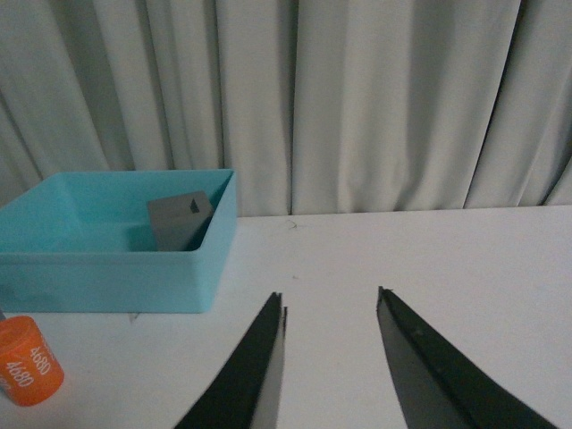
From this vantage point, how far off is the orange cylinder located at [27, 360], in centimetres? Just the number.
32.7

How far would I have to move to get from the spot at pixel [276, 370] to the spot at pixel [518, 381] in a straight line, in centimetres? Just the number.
39.2

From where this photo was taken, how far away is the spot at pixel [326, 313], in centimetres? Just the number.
45.3

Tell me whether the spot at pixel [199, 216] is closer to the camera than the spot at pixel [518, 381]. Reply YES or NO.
NO

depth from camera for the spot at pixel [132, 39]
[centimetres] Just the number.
48.9

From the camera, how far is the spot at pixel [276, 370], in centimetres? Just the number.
8.7

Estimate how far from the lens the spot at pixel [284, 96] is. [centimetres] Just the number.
54.6

